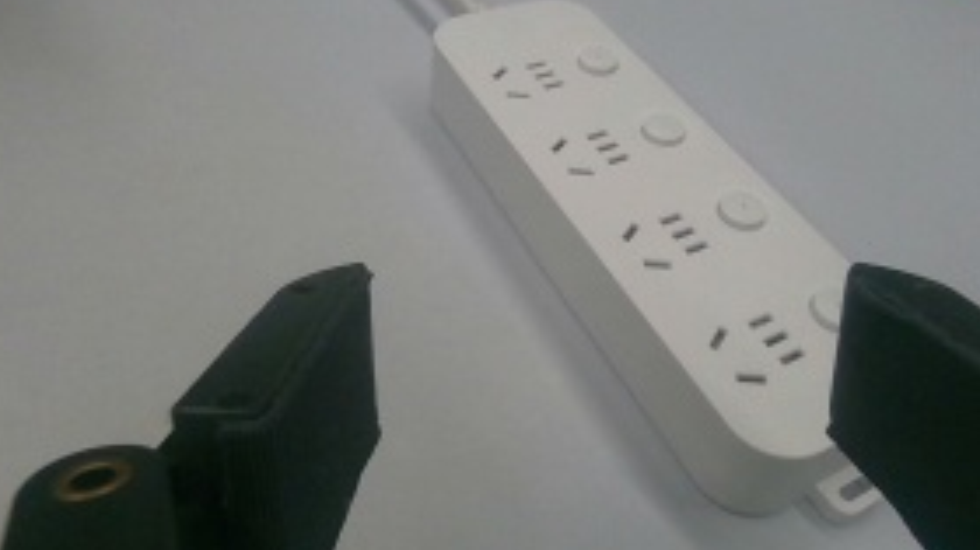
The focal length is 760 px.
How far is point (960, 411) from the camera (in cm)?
7.8
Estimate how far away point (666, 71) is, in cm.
33.5
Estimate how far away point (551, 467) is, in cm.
20.6
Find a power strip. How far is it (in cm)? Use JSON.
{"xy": [656, 229], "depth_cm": 22.4}
